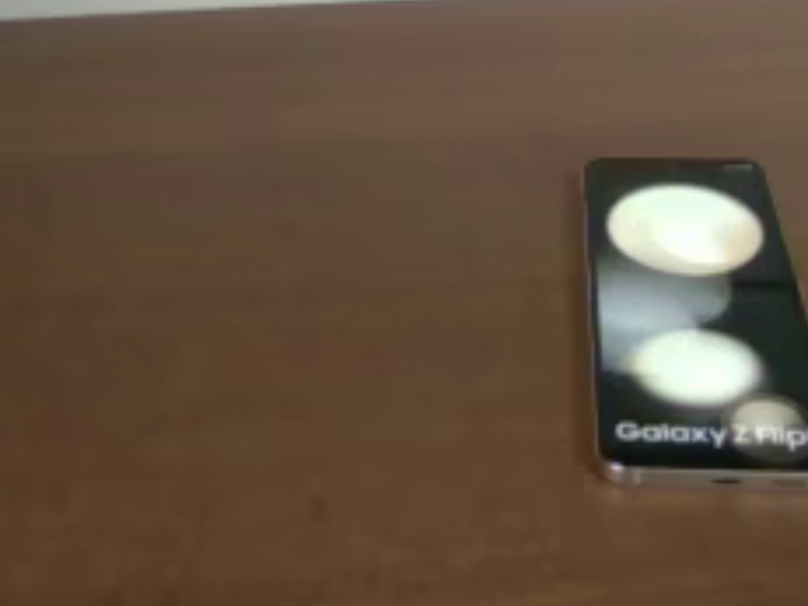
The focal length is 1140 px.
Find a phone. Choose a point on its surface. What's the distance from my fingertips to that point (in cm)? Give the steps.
Where the fingertips would meet: at (434, 548), depth ≈ 9.5 cm
Phone: at (711, 394), depth ≈ 34.4 cm
Ahead = object depth − fingertip depth = 34.4 − 9.5 = 24.9 cm
Right of the fingertips ≈ 8.1 cm
Down from the fingertips ≈ 4.1 cm
Total distance = √(ahead² + right² + down²) = √(24.9² + 8.1² + 4.1²) = 26.5 cm
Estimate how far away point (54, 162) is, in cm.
48.6
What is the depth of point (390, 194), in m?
0.458
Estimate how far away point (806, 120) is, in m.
0.498
